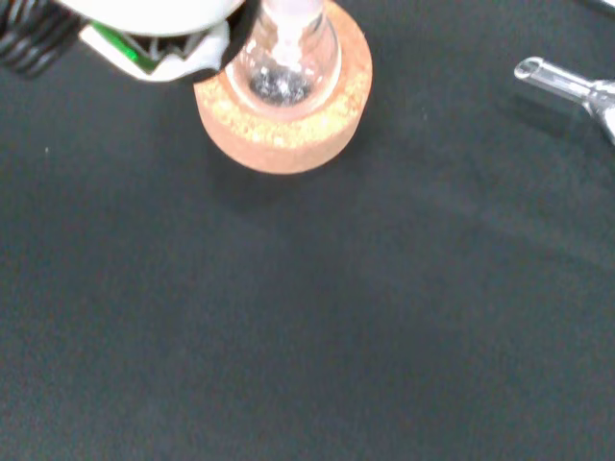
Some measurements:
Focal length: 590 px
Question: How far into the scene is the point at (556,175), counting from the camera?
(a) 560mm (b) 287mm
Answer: b

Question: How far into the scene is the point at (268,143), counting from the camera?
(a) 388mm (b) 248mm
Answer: b

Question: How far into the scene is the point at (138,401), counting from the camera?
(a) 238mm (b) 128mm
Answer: a

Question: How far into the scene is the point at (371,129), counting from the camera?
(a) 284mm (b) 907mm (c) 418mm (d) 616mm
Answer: a

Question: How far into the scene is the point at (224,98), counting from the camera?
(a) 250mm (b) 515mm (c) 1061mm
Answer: a

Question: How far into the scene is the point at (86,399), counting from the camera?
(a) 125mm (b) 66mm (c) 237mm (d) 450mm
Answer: c

